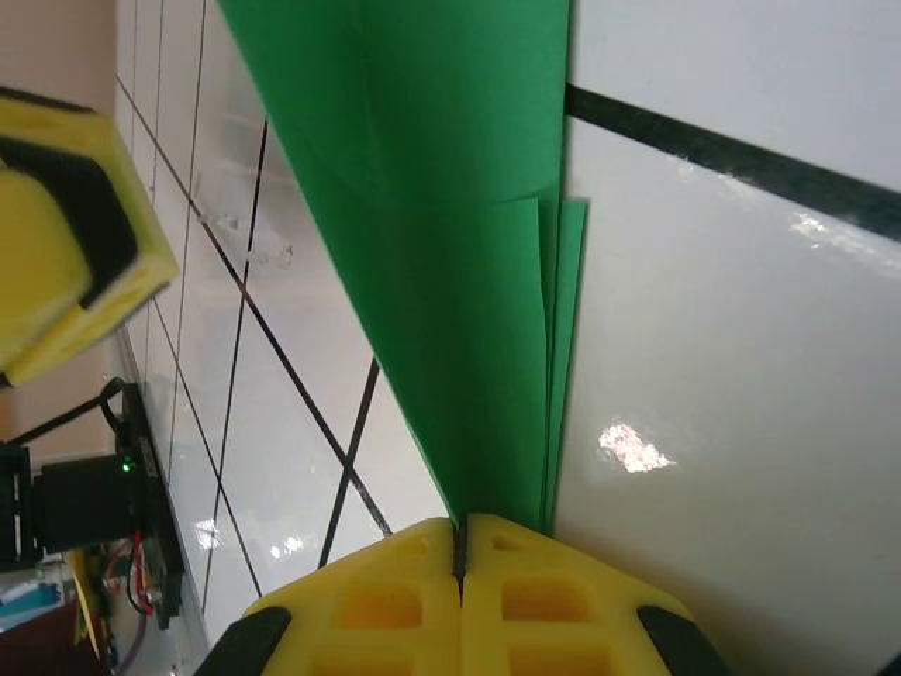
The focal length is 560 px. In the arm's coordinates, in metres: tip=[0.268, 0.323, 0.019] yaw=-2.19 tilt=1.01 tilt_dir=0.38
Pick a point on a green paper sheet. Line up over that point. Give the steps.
Green paper sheet: at (414, 111)
Spot straight below the gripper: (504, 537)
Error right in the picture ≈ -0.009 m
Error up in the picture ≈ 0.077 m
Picture right, in the arm's axes = (cos(yaw), sin(yaw)) = (cos(-2.19), sin(-2.19)) = (-0.580, -0.814)
Picture up, in the arm's axes = (-sin(yaw), cos(yaw)) = (0.814, -0.580)
Move = error right · picture right + error up · picture up = -0.009 · (-0.580, -0.814) + 0.077 · (0.814, -0.580) = (0.068, -0.037) m
New position = tip + move = (0.268, 0.323) + (0.068, -0.037) = (0.336, 0.286) m
Distance to move = √(0.068² + (-0.037)²) = 0.077 m
Lined up before moving (within 0.02 m)? 0.077 ≥ 0.02, so no
